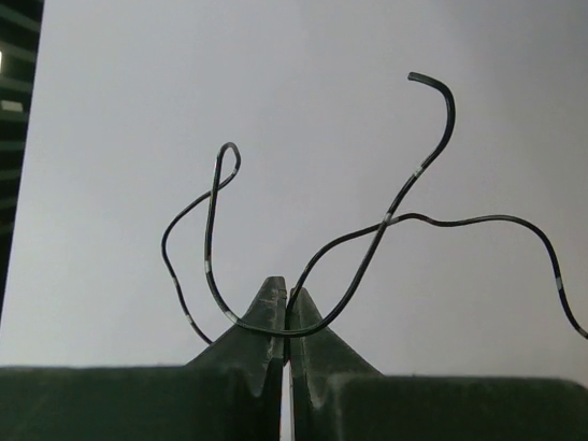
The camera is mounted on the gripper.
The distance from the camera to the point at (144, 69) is 535 mm.
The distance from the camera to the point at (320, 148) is 547 mm.
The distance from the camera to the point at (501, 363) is 585 mm.
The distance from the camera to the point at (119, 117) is 541 mm.
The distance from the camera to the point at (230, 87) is 538 mm.
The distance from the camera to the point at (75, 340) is 578 mm.
